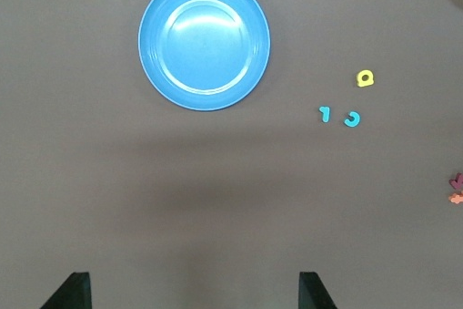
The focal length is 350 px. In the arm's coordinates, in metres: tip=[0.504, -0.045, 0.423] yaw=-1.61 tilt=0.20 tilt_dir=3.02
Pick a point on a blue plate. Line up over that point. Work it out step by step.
Blue plate: at (204, 35)
Where the gripper would land: (216, 111)
Offset right in the picture ≈ -0.016 m
Offset up in the picture ≈ 0.114 m
Picture right, in the arm's axes = (cos(yaw), sin(yaw)) = (cos(-1.61), sin(-1.61)) = (-0.039, -0.999)
Picture up, in the arm's axes = (-sin(yaw), cos(yaw)) = (0.999, -0.039)
Move = offset right × picture right + offset up × picture up = -0.016 × (-0.039, -0.999) + 0.114 × (0.999, -0.039) = (0.115, 0.012) m
Goal = tip + move = (0.504, -0.045) + (0.115, 0.012) = (0.619, -0.033) m
Distance to move = √(0.115² + 0.012²) = 0.116 m
Already lined up (within 0.02 m)? 0.116 ≥ 0.02, so no
